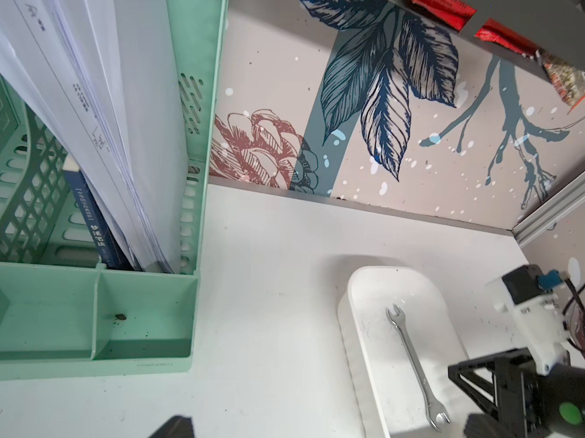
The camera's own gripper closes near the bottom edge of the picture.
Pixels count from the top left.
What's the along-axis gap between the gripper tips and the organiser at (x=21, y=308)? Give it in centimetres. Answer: 17.0
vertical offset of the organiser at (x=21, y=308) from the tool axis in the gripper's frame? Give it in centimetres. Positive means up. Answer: -8.1
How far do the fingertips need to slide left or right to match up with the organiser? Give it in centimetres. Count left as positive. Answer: 29.4
